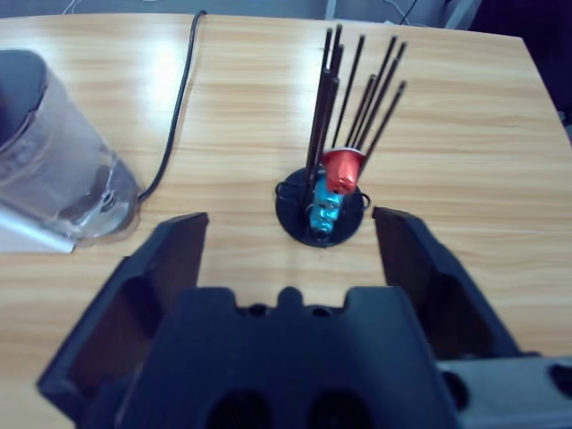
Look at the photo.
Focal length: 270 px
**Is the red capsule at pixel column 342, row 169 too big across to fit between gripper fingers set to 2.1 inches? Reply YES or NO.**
NO.

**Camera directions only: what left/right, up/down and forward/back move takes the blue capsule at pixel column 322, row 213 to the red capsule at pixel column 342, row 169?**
0.3 inches right, then 1.1 inches up, then 2.5 inches back.

